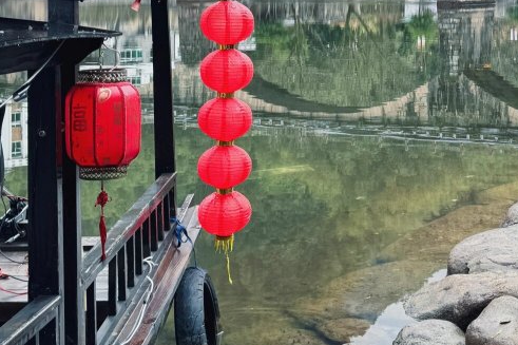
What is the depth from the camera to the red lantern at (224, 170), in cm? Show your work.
Edge pixels: (197, 167), (252, 167)
Physical size across the view ≈ 38.1 cm
Size in pixels = 252 - 197 = 55 px
Focal length ≈ 1050 px
Depth = focal length * physical size / size in pixels = 1050 * 38.1 / 55 = 727.4 cm
